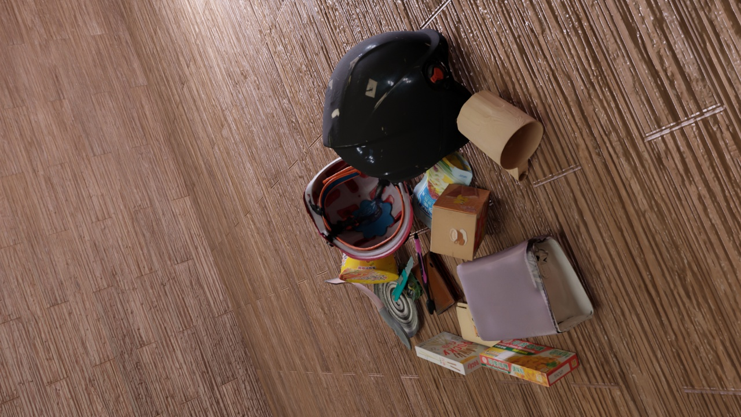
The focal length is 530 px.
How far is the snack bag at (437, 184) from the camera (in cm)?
101.6
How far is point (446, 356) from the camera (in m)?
1.077
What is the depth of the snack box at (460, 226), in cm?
92.1
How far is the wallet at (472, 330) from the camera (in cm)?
104.2
